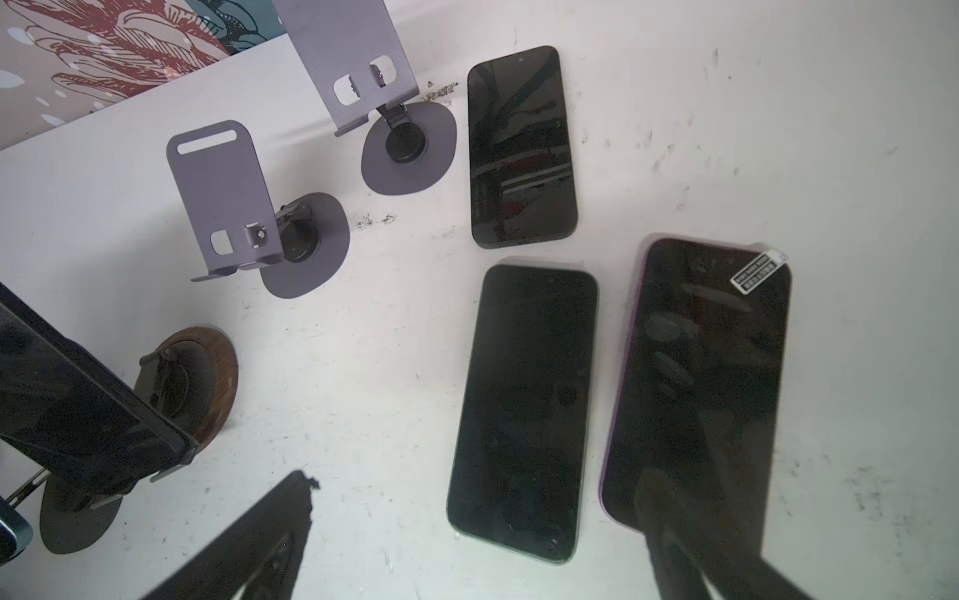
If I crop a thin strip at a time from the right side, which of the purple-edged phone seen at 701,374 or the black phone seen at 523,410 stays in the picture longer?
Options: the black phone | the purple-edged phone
the black phone
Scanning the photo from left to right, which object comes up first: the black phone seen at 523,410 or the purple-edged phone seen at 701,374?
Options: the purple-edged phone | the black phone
the black phone
